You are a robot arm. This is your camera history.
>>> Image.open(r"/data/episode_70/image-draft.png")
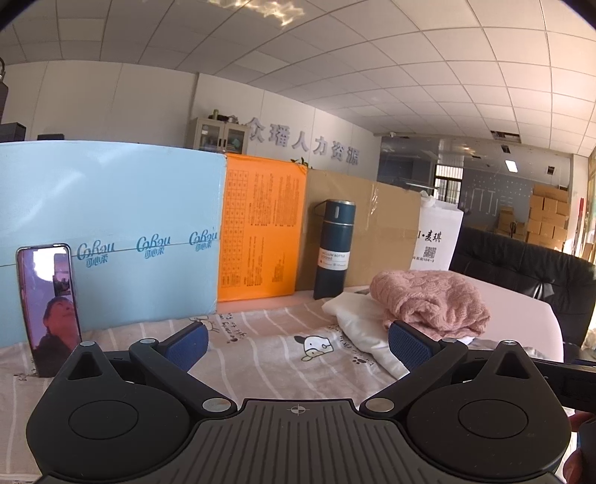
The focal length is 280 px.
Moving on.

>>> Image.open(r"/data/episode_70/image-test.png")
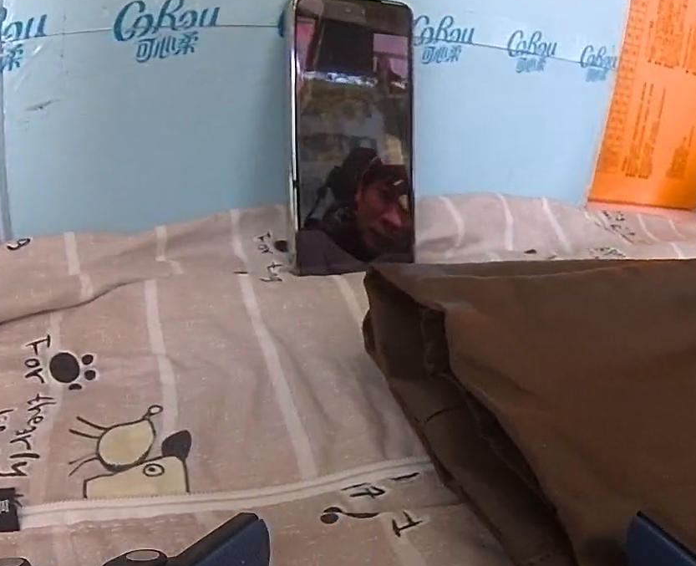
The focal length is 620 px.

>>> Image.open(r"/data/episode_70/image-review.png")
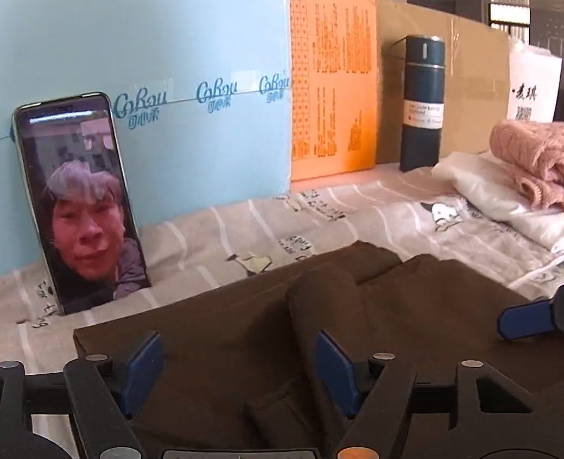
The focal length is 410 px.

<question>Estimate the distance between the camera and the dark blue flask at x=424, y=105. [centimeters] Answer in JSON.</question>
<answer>{"estimate_cm": 57.9}</answer>
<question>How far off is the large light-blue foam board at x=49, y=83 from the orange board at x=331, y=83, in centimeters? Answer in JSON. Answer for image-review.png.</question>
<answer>{"estimate_cm": 40.6}</answer>
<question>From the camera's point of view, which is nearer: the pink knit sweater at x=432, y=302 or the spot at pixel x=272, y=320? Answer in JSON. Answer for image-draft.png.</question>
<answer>{"estimate": "pink knit sweater at x=432, y=302"}</answer>
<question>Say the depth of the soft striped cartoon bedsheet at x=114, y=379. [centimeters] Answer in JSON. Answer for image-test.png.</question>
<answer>{"estimate_cm": 23.0}</answer>
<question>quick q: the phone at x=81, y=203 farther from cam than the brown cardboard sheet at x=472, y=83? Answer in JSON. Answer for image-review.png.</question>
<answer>{"estimate": false}</answer>
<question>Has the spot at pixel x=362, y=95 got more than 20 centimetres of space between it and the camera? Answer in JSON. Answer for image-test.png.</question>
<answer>{"estimate": true}</answer>
